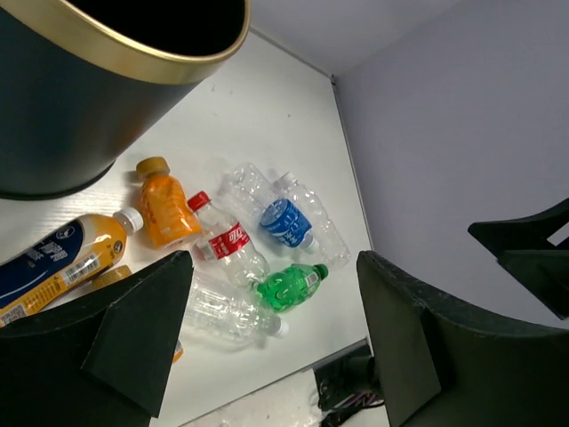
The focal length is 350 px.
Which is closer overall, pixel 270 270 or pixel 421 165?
pixel 270 270

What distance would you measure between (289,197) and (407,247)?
421 millimetres

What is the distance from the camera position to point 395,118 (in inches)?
36.95

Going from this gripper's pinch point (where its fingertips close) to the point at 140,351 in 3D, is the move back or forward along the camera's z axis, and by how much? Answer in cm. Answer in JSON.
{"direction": "back", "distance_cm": 5.1}

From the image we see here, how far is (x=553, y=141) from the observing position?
71.2 centimetres

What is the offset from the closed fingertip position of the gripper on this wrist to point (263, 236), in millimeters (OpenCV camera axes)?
(-35, 15, 466)

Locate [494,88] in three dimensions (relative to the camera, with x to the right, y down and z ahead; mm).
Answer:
(474, -296, 785)

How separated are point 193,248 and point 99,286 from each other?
6.10 inches

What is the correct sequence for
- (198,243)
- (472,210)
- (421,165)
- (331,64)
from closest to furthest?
1. (198,243)
2. (472,210)
3. (421,165)
4. (331,64)

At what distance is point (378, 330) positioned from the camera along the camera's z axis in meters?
0.118

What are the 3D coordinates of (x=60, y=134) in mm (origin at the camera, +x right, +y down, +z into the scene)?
(-173, -64, 263)

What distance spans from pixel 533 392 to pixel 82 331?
81 mm

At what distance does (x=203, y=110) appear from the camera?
586 millimetres

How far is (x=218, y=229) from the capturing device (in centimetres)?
48.2

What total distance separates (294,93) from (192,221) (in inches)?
20.14

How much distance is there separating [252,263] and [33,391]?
1.454 ft

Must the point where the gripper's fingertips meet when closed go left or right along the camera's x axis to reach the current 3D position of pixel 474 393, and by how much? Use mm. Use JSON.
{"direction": "right", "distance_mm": 39}

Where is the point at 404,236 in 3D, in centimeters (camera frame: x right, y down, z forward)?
(30.8, 4.6, 90.8)

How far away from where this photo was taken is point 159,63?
0.205 m

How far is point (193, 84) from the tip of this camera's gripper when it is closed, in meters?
0.176

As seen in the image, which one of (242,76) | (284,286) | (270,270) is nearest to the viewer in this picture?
(284,286)

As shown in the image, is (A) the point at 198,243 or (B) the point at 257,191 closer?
(A) the point at 198,243

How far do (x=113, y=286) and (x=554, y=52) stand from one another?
36.89 inches

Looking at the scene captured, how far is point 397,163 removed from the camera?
3.044 ft

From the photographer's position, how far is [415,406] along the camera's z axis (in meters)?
0.084

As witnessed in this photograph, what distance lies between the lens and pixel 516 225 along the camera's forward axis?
0.376 meters

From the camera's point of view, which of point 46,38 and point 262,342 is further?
point 262,342
